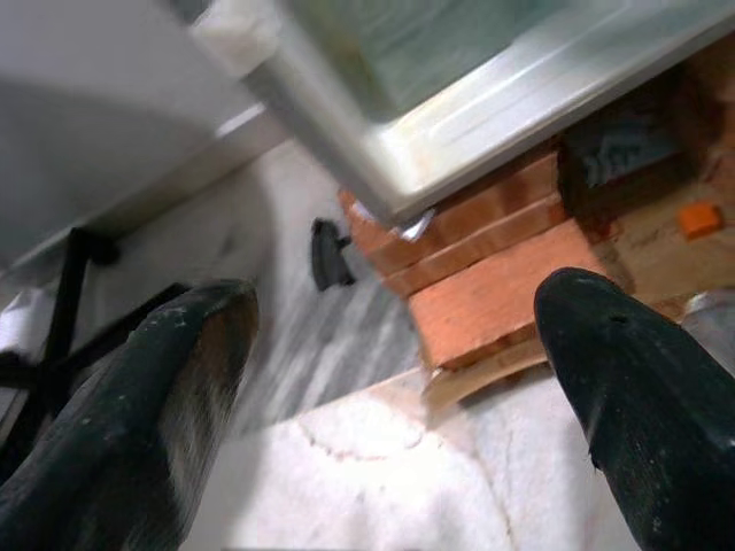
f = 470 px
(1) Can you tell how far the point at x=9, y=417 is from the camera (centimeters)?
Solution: The point at x=9, y=417 sits about 94.0 cm away.
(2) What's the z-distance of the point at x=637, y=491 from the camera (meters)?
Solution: Roughly 0.069 m.
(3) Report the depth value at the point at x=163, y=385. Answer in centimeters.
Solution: 6.2 cm, roughly.
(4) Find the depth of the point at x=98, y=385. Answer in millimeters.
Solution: Roughly 62 mm from the viewpoint.
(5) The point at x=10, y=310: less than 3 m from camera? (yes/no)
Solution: Yes.
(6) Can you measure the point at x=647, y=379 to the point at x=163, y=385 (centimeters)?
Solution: It comes to 6.5 cm.
